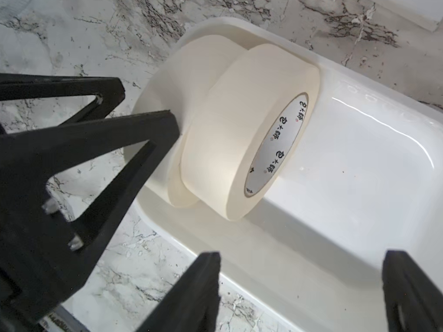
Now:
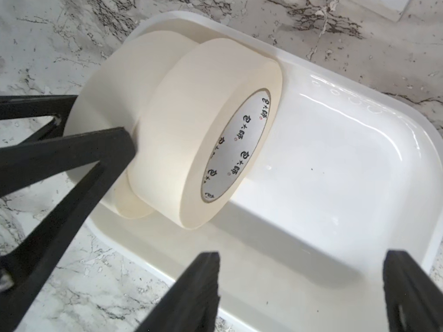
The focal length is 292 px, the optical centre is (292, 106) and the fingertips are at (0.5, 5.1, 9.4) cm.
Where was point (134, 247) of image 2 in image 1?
[176, 234]
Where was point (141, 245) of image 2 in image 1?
[182, 233]
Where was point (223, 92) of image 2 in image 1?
[271, 96]
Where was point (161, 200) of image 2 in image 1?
[209, 192]
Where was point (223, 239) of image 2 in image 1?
[255, 233]
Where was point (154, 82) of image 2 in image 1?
[208, 84]
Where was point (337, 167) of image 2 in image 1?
[369, 172]
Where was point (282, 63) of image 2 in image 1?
[322, 69]
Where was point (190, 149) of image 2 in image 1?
[240, 146]
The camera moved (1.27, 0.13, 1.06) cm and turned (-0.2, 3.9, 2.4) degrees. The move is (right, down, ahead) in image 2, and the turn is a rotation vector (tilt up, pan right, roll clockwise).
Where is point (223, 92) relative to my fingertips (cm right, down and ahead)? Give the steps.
Same point in image 1: (271, 96)
Lens distortion: small
With the camera's turn undone = (271, 96) rotated by (0.2, -3.9, -2.4) degrees = (250, 96)
Shift in x = 250 - 223 = 27 px
Pixels from centre = 250 - 292 = -42 px
Depth = (focal length × move right - pixels from centre × move ahead) / shift = (292 × 1.27 - (-42) × 1.06) / 27 = (370.84 - (-44.52)) / 27 = 415.36 / 27 = 15.4 cm
Right of the camera = (x - centre x) × depth / focal length = (223 - 292) × 15.4 / 292 = -3.6 cm
Down from the camera = (y - centre y) × depth / focal length = (92 - 106) × 15.4 / 292 = -0.7 cm
From the fingertips = (right, down, depth) - fingertips = (-3.6, -0.7, 15.4) - (0.5, 5.1, 9.4) = (-4.1, -5.8, 6.0) cm
Between the fingers? no
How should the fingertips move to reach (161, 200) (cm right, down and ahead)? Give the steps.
Same point in image 1: (209, 192)
Lens distortion: small
With the camera's turn undone = (209, 192) rotated by (0.2, -3.9, -2.4) degrees = (191, 197)
Shift in x = 191 - 161 = 30 px
Pixels from centre = 191 - 292 = -101 px
Depth = (focal length × move right - pixels from centre × move ahead) / shift = (292 × 1.27 - (-101) × 1.06) / 30 = (370.84 - (-107.06)) / 30 = 477.9 / 30 = 15.9 cm
Right of the camera ≈ -7.2 cm
Down from the camera ≈ 4.8 cm
From the fingertips = (right, down, depth) - fingertips = (-7.2, 4.8, 15.9) - (0.5, 5.1, 9.4) = (-7.7, -0.3, 6.5) cm
Between the fingers? no
